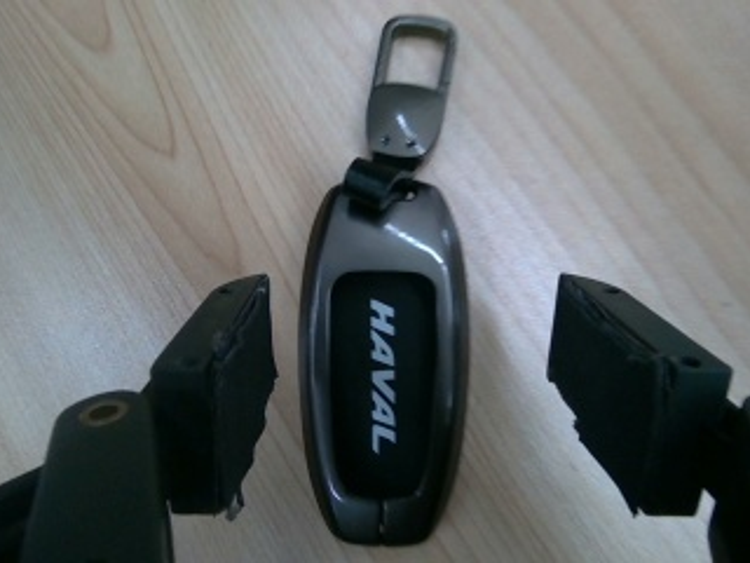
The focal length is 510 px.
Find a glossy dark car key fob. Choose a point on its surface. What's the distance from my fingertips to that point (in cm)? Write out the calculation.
Where the fingertips would meet: pixel (409, 310), depth: about 11.2 cm
Glossy dark car key fob: pixel (383, 329), depth: about 12.0 cm
Ahead = object depth - fingertip depth = 12.0 - 11.2 = 0.8 cm
Right of the fingertips: about -0.6 cm
Down from the fingertips: about 0.5 cm
Total distance = sqrt(ahead^2 + right^2 + down^2) = sqrt(0.8^2 + (-0.6)^2 + 0.5^2) = 1.1 cm
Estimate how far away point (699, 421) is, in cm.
6.8
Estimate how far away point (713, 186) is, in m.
0.14
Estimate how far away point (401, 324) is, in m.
0.12
